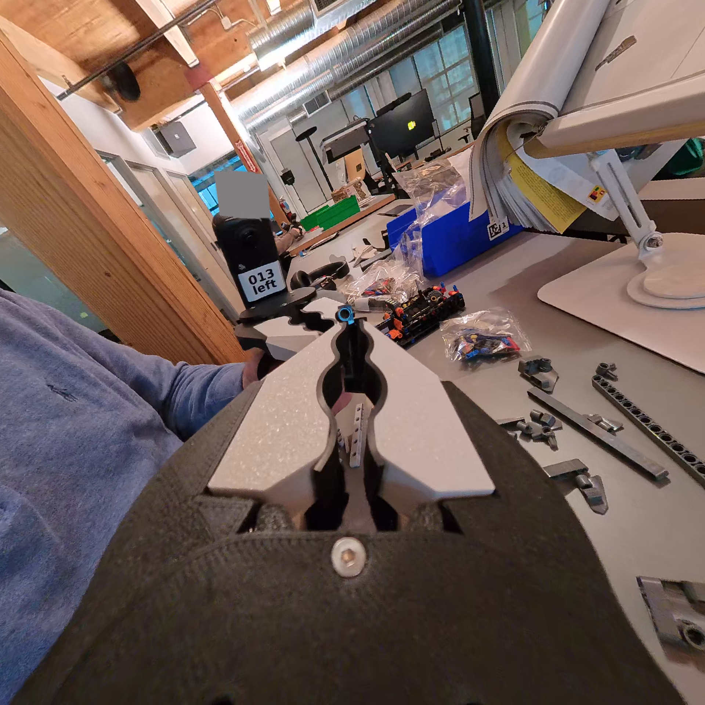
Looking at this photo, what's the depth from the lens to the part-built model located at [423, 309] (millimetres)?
436 millimetres
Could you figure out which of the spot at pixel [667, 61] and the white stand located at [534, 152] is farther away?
the white stand located at [534, 152]
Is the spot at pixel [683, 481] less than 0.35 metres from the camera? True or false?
true
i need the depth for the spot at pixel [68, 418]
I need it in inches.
10.0 inches
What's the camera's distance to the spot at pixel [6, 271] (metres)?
2.562 metres
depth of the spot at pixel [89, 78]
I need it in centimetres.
302.5 centimetres
